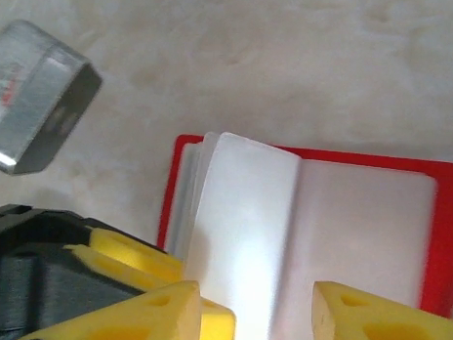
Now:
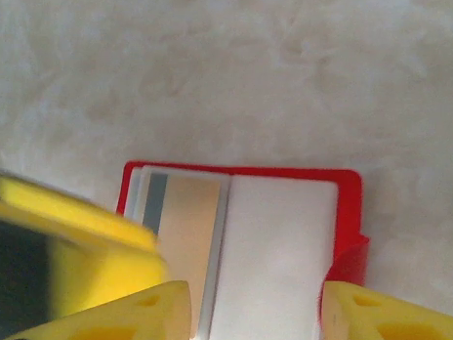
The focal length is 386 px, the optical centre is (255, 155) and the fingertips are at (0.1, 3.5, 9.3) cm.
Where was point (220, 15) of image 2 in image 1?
out of view
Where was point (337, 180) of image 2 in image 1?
[434, 174]
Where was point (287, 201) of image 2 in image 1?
[371, 194]
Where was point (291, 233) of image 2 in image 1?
[375, 231]
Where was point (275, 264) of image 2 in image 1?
[355, 263]
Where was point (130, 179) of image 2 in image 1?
[181, 156]
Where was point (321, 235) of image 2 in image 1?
[412, 236]
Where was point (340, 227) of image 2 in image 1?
[436, 228]
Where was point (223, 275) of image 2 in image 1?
[293, 270]
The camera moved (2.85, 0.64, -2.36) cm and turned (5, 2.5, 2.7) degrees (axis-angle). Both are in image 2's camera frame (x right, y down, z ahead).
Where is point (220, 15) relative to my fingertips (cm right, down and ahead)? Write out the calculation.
Match in image 1: out of view, so can't triangulate
Estimated depth ≈ 25.4 cm
Right of the camera = (x - centre x) * depth / focal length = (220 - 255) * 25.4 / 386 = -2.3 cm
Down from the camera = (y - centre y) * depth / focal length = (15 - 155) * 25.4 / 386 = -9.2 cm
From the fingertips = (right, down, depth) - fingertips = (-2.3, -9.2, 25.4) - (0.1, 3.5, 9.3) = (-2.4, -12.7, 16.1) cm
Would closing now pinch that exact spot? no
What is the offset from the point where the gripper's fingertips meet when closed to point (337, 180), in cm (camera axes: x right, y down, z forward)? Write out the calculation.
Match in image 1: (434, 174)
Lens distortion: small
Corrected for the turn = (434, 174) rotated by (-5, -2.5, -2.7) degrees = (417, 199)
Disparity in x = 417 - 337 = 80 px
Pixels from centre = 417 - 255 = 162 px
Depth = (focal length * move right - pixels from centre * move ahead) / disparity = (386 * 2.85 - 162 * (-2.36)) / 80 = (1100.1 - (-382.32)) / 80 = 1482.42 / 80 = 18.5 cm
Right of the camera = (x - centre x) * depth / focal length = (337 - 255) * 18.5 / 386 = 3.9 cm
Down from the camera = (y - centre y) * depth / focal length = (180 - 155) * 18.5 / 386 = 1.2 cm
From the fingertips = (right, down, depth) - fingertips = (3.9, 1.2, 18.5) - (0.1, 3.5, 9.3) = (3.8, -2.3, 9.2) cm
Would closing now pinch that exact spot? no
